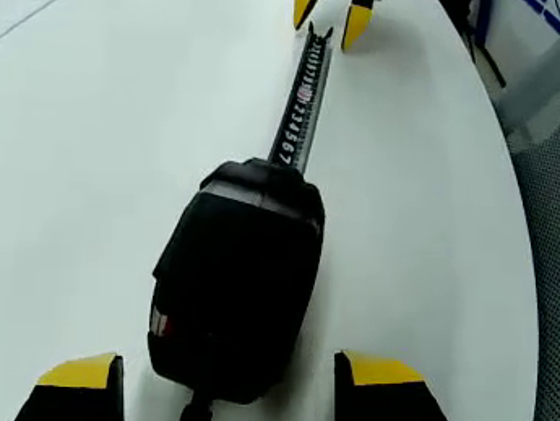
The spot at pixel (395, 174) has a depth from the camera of 23.4 cm.
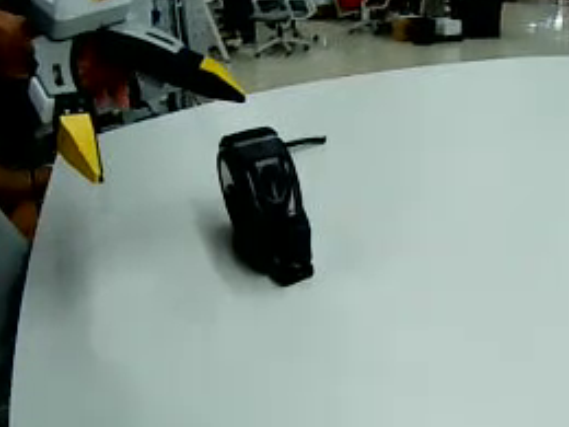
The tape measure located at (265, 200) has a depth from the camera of 30.2 cm.
